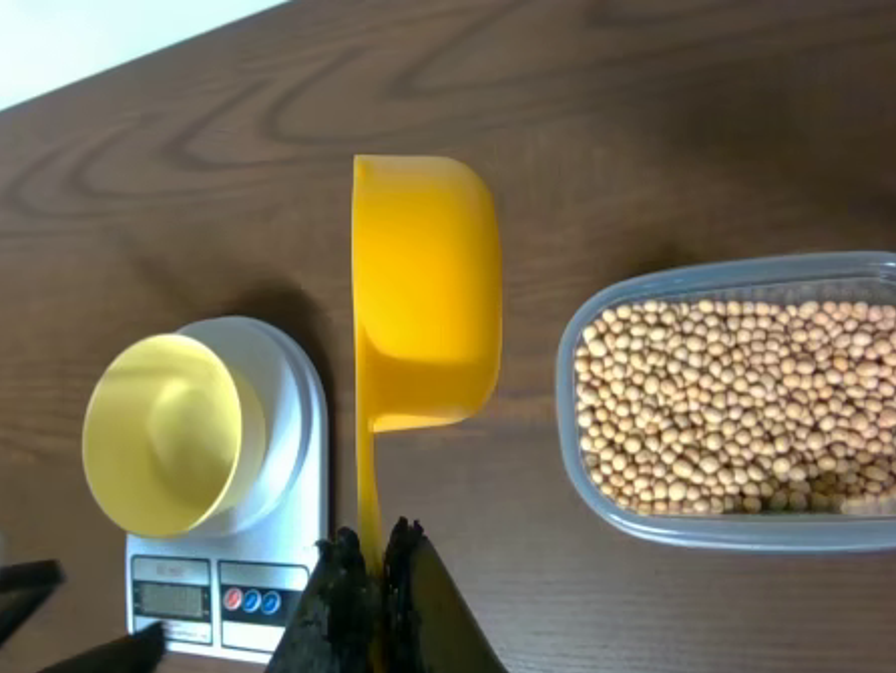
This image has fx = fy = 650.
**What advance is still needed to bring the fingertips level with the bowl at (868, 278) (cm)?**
18.5

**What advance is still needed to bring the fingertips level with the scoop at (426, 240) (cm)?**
3.4

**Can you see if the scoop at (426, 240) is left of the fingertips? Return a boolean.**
false

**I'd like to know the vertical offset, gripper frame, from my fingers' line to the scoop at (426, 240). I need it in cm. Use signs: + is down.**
-4.4

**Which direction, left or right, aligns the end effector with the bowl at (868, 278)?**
right

